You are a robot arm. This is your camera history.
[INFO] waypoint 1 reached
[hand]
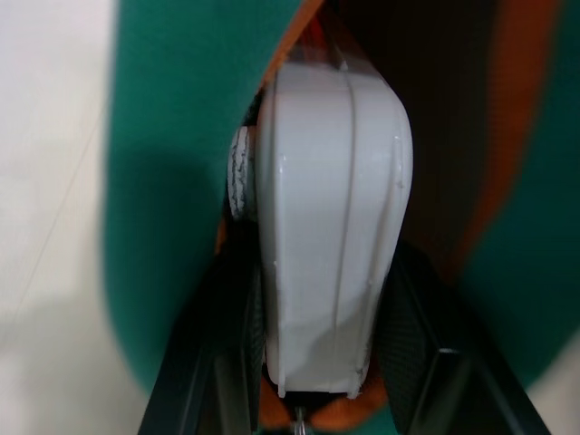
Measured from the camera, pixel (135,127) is 0.062 meters away.
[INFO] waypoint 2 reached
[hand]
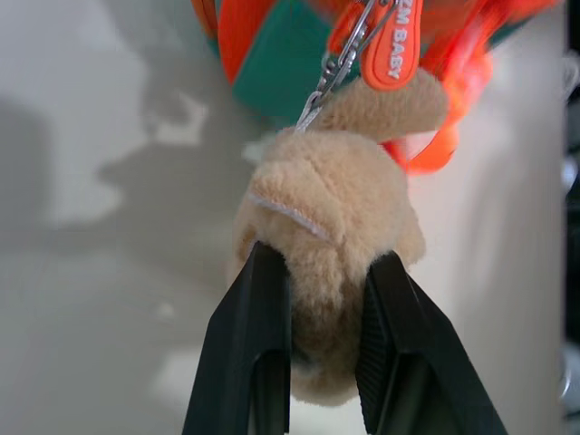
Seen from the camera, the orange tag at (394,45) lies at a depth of 0.092 meters.
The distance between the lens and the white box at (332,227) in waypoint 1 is 0.065 meters.
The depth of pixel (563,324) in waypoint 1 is 0.063 meters.
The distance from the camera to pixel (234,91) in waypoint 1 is 0.064 meters.
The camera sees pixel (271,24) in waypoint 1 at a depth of 0.061 meters.
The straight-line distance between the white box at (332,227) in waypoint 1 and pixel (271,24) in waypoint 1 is 0.037 meters.
